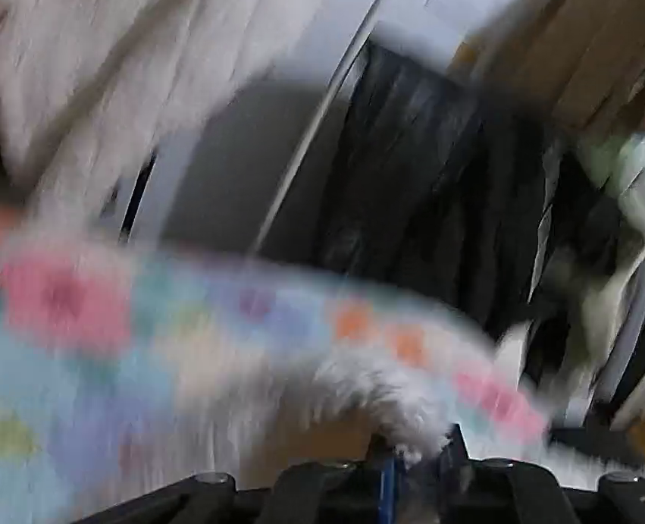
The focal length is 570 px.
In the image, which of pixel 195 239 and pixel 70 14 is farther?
pixel 195 239

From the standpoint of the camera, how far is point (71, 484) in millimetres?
312

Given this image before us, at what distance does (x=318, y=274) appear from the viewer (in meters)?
1.105

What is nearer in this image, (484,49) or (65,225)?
(65,225)

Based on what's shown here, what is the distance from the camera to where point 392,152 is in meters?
1.046

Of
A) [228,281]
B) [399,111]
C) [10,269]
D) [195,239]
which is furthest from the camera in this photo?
[195,239]

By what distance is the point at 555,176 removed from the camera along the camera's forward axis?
118.7 cm

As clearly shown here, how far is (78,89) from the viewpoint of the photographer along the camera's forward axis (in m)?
0.737

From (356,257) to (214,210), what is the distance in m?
0.391

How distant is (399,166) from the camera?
105.8 cm

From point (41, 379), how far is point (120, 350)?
0.086 m

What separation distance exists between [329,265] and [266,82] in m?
0.439

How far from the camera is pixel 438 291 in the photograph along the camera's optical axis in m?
1.139

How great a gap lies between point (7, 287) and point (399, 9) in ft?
3.487

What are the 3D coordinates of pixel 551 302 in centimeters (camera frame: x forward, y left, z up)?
(122.7, -52.3, -9.2)

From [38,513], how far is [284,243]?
911mm

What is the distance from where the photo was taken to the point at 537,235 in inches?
46.32

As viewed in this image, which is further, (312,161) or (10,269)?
(312,161)

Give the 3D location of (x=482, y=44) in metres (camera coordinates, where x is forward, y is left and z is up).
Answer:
(1.333, -0.387, 0.562)

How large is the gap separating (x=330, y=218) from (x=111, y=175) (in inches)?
18.04

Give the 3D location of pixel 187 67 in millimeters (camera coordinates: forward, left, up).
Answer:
(715, 186, 259)

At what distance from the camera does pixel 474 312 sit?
116.7cm

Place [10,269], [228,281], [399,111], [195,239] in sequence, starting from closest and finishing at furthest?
[10,269] < [228,281] < [399,111] < [195,239]
